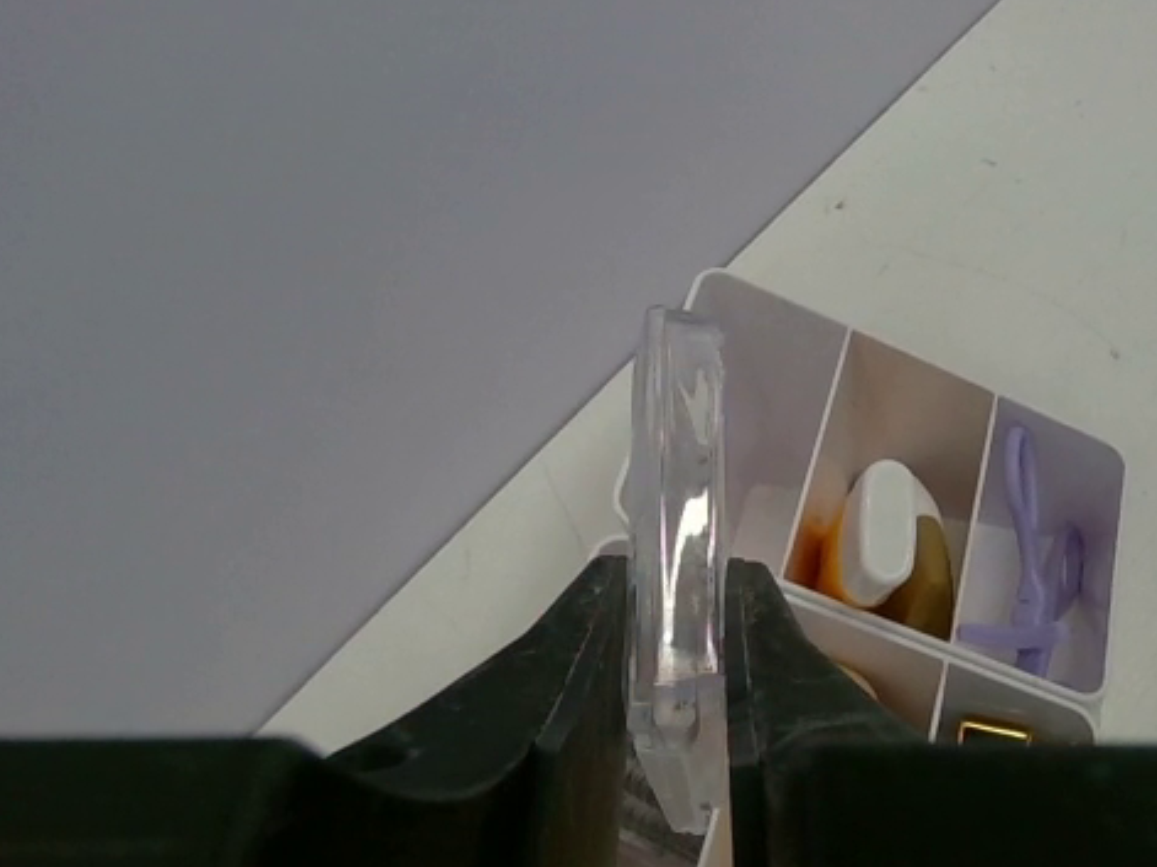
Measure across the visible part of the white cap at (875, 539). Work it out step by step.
Actual size ≈ 3.6 cm
Endpoints: (846, 593), (912, 475)
Size in pixels = √((912 − 846)² + (593 − 475)²) = 135 px
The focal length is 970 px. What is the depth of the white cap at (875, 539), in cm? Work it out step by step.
Depth = focal length × actual size ÷ size in pixels = 970 × 3.6 ÷ 135 = 25.9 cm
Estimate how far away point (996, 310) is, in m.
0.450
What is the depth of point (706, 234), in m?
0.460
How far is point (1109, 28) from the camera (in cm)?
53.2
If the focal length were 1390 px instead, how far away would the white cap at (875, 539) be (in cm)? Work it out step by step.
Depth = focal length × actual size ÷ size in pixels = 1390 × 3.6 ÷ 135 = 37.1 cm
